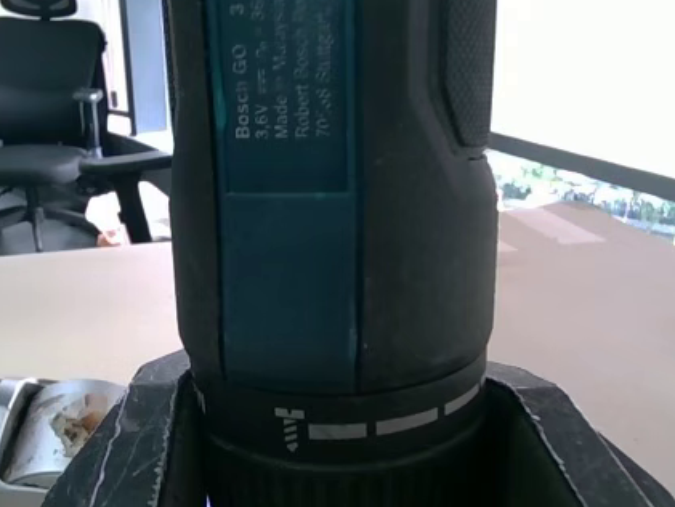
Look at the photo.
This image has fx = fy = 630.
lens-to-point 408,138 distance:
6 centimeters
est. distance point 258,23 to point 66,413:
20 centimeters
nearer item, point 61,419 vs point 630,483:
point 630,483
